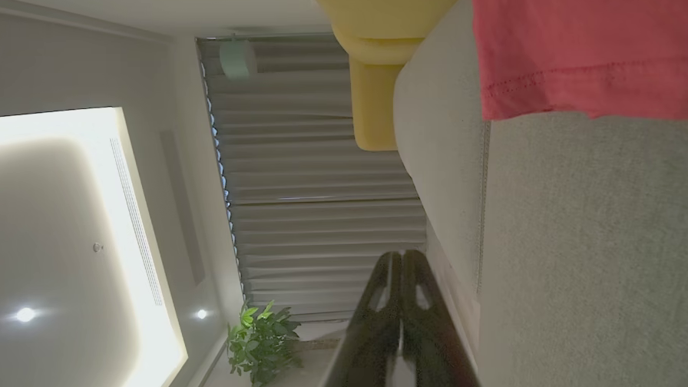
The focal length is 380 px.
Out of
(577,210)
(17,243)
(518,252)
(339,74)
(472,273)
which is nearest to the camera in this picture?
(577,210)

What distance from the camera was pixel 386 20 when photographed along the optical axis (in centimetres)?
109.9

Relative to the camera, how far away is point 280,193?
3967 mm

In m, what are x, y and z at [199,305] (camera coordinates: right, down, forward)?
(-1.483, 1.160, 4.041)

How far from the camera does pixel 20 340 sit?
89.09 inches

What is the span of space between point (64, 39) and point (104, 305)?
5.841 ft

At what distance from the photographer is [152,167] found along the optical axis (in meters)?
3.42

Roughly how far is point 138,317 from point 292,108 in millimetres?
2230

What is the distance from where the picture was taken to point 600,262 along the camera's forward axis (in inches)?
6.78

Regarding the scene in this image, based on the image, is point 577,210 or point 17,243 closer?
point 577,210

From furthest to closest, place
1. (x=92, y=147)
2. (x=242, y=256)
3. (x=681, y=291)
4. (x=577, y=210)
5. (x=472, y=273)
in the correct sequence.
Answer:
1. (x=242, y=256)
2. (x=92, y=147)
3. (x=472, y=273)
4. (x=577, y=210)
5. (x=681, y=291)

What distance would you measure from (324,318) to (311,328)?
0.616 ft

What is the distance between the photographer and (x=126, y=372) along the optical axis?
9.959 feet

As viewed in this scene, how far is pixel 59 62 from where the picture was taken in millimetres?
2516

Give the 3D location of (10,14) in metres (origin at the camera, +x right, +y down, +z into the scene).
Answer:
(-1.707, -0.917, 2.197)

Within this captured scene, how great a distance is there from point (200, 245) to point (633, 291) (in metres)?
4.31

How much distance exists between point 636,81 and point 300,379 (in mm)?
3749

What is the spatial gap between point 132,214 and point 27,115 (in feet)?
3.59

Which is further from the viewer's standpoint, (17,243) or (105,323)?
(105,323)

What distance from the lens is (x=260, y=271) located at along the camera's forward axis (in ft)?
13.90

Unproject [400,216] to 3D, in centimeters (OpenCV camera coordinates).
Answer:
(59.3, 23.5, 392.5)

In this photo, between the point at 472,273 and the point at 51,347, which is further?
the point at 51,347

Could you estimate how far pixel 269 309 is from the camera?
149.44 inches
